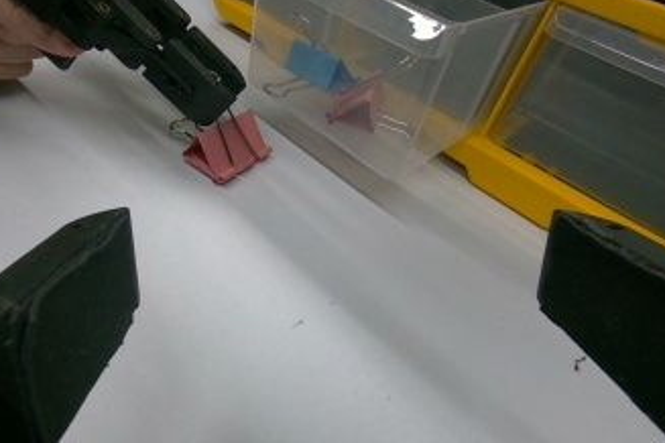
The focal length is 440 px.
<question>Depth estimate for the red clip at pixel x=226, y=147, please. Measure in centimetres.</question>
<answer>22.8 centimetres</answer>
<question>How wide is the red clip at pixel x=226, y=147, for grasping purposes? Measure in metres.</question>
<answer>0.027 metres</answer>
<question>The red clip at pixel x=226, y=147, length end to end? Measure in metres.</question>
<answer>0.039 metres</answer>
